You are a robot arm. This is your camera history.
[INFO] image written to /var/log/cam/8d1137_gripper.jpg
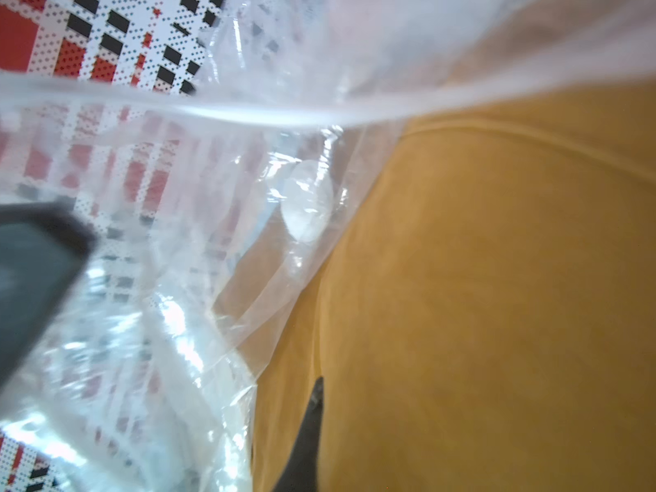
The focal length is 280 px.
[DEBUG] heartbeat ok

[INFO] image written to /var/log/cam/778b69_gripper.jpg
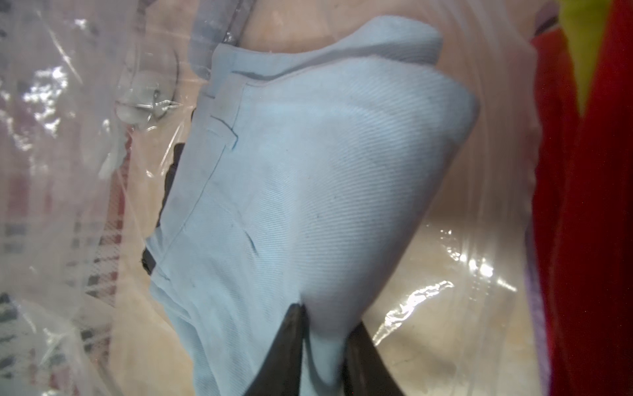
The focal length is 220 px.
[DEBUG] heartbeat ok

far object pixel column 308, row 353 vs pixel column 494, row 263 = pixel column 494, row 263
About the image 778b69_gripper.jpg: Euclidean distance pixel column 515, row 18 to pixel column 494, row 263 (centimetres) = 13.5
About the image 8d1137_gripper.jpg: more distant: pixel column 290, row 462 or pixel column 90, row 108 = pixel column 90, row 108
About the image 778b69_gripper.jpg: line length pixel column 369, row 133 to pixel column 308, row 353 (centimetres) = 7.5
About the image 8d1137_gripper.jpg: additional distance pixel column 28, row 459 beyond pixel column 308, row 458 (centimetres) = 48.7
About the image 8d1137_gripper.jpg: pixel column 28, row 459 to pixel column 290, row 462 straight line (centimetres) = 79.4
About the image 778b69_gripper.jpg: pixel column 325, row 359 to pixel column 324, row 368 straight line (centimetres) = 0.3
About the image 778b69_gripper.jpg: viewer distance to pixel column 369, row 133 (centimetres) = 7.8
